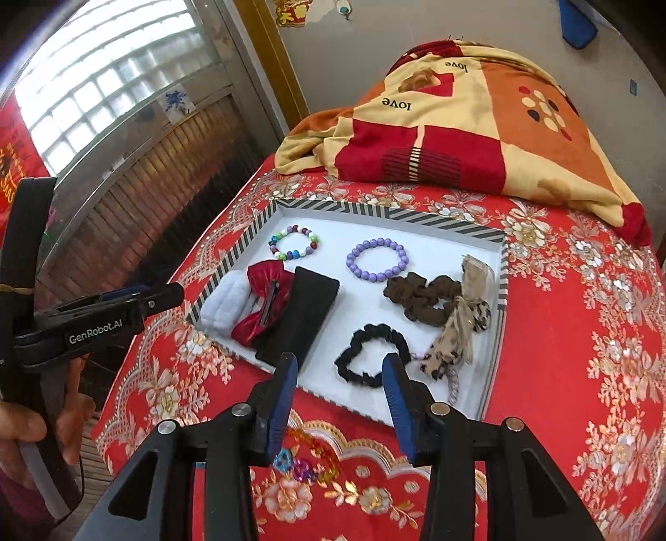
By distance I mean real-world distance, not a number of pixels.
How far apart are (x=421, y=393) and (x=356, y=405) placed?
0.474 ft

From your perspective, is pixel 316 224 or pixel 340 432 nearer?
pixel 340 432

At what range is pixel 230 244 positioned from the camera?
1.315ft

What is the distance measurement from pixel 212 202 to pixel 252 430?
632mm

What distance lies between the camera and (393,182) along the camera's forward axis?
38.1 centimetres

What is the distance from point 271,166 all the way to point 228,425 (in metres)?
0.581

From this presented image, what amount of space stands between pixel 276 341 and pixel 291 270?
4.73 inches

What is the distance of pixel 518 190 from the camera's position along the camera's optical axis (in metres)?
0.284

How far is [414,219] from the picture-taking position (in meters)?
0.292

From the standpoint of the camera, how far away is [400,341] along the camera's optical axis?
0.229 meters

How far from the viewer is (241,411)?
3.01 inches

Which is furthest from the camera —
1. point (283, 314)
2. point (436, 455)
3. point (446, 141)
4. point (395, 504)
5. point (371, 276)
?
point (446, 141)

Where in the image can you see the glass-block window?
(104, 79)

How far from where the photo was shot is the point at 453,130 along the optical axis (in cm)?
31.9

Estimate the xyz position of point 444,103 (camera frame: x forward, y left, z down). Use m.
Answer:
(0.332, -0.194, -0.342)

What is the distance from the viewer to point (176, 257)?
510 millimetres

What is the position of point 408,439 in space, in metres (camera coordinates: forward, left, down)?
(0.071, -0.024, 0.047)

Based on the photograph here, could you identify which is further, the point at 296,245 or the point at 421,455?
the point at 296,245
